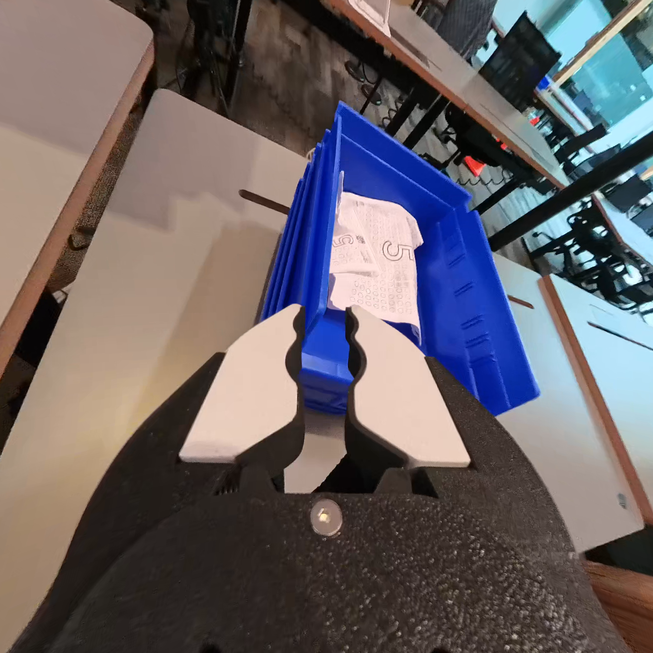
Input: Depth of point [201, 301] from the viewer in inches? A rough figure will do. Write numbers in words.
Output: fourteen inches
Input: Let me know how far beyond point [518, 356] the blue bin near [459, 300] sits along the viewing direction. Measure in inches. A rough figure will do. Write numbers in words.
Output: three inches
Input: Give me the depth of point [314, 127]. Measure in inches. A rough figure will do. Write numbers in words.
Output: eighty inches
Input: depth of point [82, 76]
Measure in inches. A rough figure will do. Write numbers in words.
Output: twelve inches
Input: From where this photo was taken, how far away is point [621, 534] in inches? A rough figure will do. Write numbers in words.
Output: twenty-five inches
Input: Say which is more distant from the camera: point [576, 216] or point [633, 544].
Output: point [576, 216]
